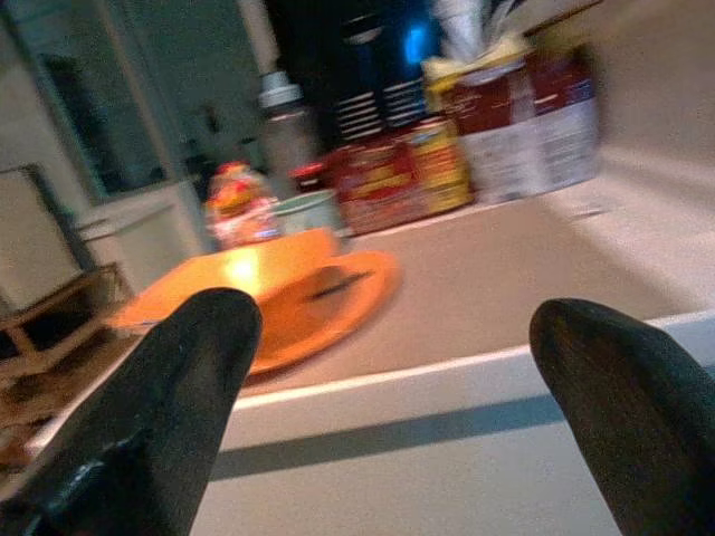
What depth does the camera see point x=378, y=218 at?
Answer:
around 61 centimetres
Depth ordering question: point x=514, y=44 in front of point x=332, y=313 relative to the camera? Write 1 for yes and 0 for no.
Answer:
0
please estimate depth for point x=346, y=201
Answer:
around 61 centimetres
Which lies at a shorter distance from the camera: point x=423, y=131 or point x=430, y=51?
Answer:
point x=423, y=131
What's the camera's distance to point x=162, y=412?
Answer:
around 6 centimetres
